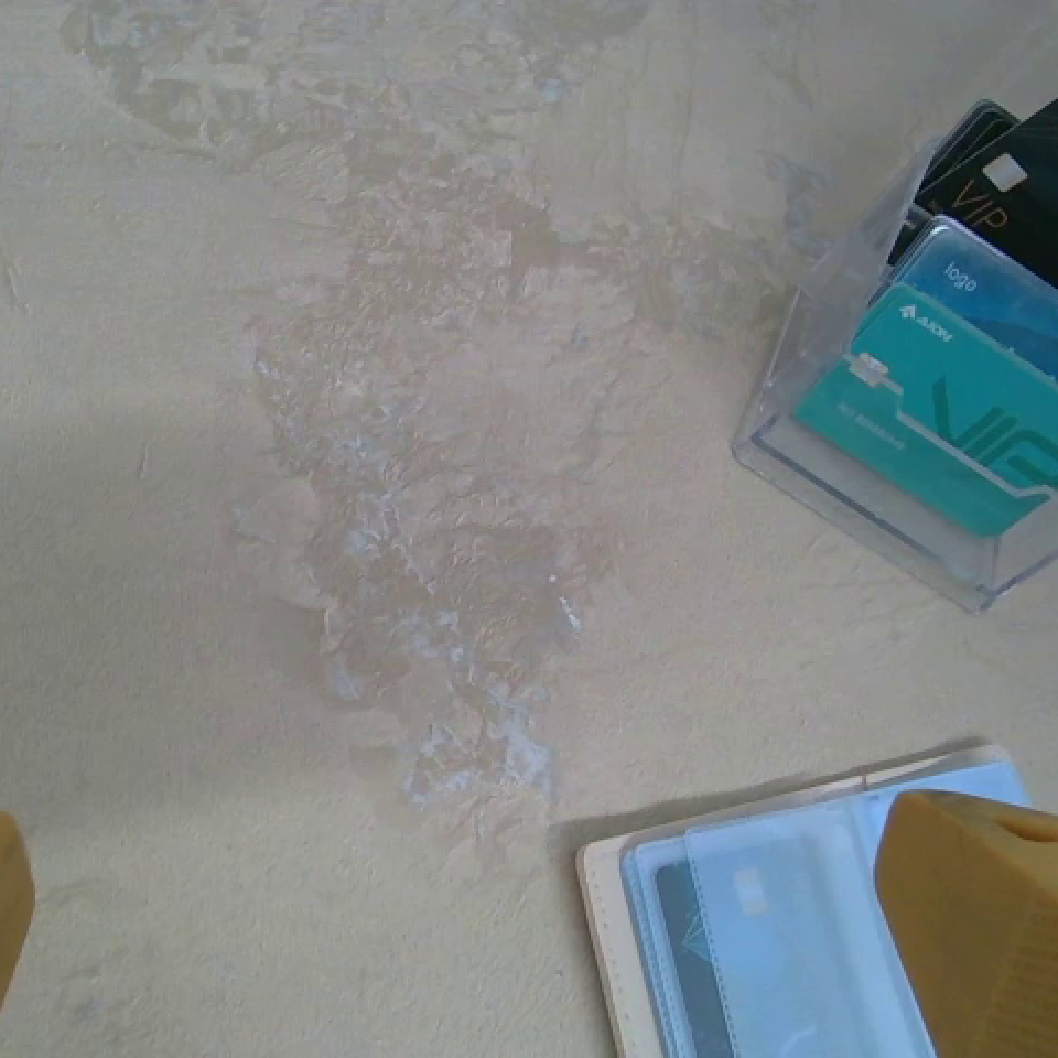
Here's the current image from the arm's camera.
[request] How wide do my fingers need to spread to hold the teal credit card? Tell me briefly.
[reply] The width across the teal credit card works out to 6 cm.
